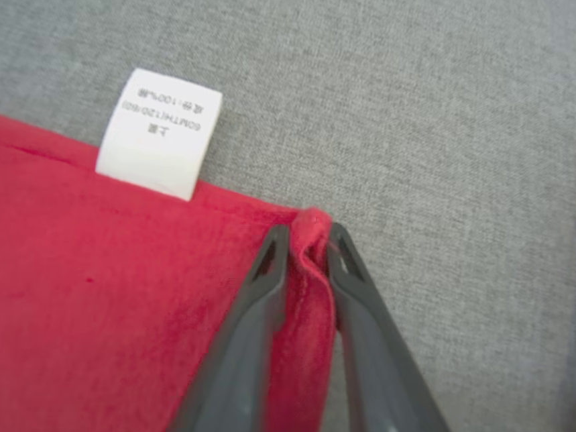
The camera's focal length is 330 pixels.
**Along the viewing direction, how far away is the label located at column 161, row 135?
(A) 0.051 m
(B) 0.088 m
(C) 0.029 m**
B

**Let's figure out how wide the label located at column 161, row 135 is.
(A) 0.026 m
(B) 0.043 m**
A

